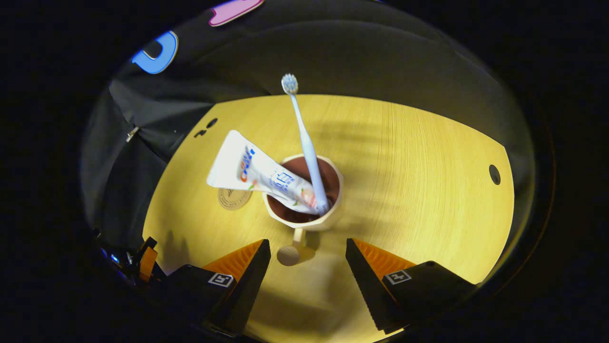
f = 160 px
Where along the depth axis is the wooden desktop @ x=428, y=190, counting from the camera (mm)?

183 mm

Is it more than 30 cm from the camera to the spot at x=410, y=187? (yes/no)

No

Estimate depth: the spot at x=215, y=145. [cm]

38.1 cm

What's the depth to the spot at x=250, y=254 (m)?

0.106 m

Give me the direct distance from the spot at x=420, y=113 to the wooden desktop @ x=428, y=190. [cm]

21.4 cm

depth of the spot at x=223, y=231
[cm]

24.8 cm

